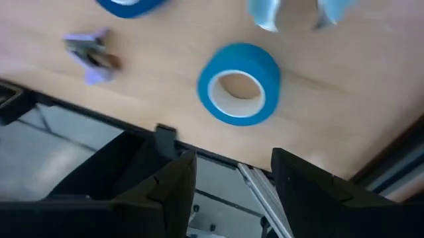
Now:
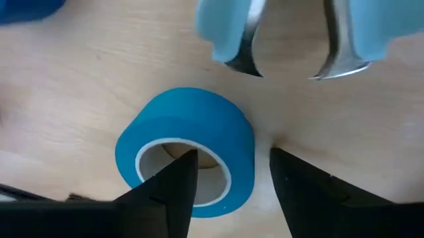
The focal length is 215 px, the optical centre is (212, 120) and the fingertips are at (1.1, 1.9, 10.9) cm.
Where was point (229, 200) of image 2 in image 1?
[261, 114]
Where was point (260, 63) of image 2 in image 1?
[280, 23]
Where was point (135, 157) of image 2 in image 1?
[209, 83]
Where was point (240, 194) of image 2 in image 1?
[268, 109]
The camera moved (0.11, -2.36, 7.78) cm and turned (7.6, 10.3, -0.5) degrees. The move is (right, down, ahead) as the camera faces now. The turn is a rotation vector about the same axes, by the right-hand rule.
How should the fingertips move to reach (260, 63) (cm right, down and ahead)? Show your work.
Same point in image 1: (280, 23)
Lens distortion: small
Without the rotation = (280, 23) rotated by (-7.6, -10.3, 0.5) degrees = (238, 59)
Shift in x = 238 - 260 = -22 px
Pixels from centre = 238 - 212 = 26 px
Depth = (focal length * move right - pixels from centre * move ahead) / shift = (215 * 0.11 - 26 * 7.78) / (-22) = (23.65 - 202.28) / (-22) = -178.63 / (-22) = 8.1 cm
Right of the camera = (x - centre x) * depth / focal length = (260 - 212) * 8.1 / 215 = 1.8 cm
Down from the camera = (y - centre y) * depth / focal length = (63 - 120) * 8.1 / 215 = -2.1 cm
From the fingertips = (right, down, depth) - fingertips = (1.8, -2.1, 8.1) - (1.1, 1.9, 10.9) = (0.7, -4.0, -2.8) cm
If I closed now, would that point be between the fingertips? no
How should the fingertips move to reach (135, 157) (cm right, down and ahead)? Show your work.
Same point in image 1: (209, 83)
Lens distortion: small
Without the rotation = (209, 83) rotated by (-7.6, -10.3, 0.5) degrees = (170, 111)
Shift in y = 111 - 157 = -46 px
Pixels from centre = 111 - 120 = -9 px
Depth = (focal length * move down - pixels from centre * move ahead) / shift = (215 * (-2.36) - (-9) * 7.78) / (-46) = (-507.4 - (-70.02)) / (-46) = -437.38 / (-46) = 9.5 cm
Right of the camera = (x - centre x) * depth / focal length = (135 - 212) * 9.5 / 215 = -3.4 cm
Down from the camera = (y - centre y) * depth / focal length = (157 - 120) * 9.5 / 215 = 1.6 cm
From the fingertips = (right, down, depth) - fingertips = (-3.4, 1.6, 9.5) - (1.1, 1.9, 10.9) = (-4.5, -0.3, -1.4) cm
If I closed now, would that point be between the fingertips? maybe
